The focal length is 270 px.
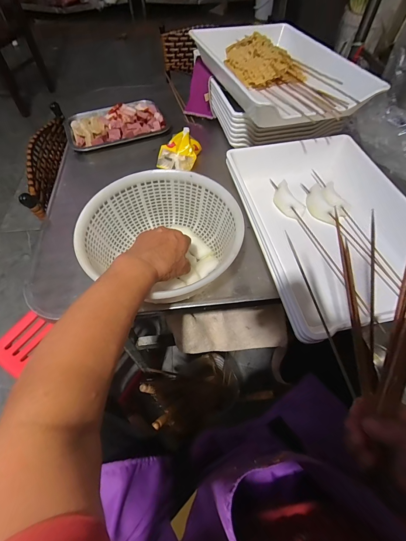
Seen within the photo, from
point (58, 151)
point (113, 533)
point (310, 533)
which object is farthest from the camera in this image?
point (58, 151)

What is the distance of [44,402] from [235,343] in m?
0.461

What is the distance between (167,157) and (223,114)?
0.152 metres

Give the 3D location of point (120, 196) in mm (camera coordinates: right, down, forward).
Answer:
(-142, -127, 458)

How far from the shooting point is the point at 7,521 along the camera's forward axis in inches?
5.38

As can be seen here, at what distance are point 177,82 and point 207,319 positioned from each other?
106.8cm

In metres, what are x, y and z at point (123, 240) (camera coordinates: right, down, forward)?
(-0.145, -0.055, 0.487)

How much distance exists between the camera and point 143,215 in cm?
50.1

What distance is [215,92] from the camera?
595 mm

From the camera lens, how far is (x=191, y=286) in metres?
0.339

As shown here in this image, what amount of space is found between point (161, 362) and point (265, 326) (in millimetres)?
453

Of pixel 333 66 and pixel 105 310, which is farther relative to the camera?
pixel 333 66

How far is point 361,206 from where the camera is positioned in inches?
19.90

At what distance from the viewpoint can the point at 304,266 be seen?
0.444m

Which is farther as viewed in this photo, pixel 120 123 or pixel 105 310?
pixel 120 123

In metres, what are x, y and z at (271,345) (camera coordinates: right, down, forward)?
(0.155, 0.170, 0.608)

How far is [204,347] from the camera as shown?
0.581 meters

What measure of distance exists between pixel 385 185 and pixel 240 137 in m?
0.286

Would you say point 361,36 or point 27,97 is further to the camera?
point 27,97

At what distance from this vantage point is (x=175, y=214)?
0.511 metres

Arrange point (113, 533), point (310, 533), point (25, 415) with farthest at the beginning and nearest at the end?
point (113, 533), point (310, 533), point (25, 415)

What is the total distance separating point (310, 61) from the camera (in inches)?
25.38

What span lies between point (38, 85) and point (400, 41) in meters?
2.272
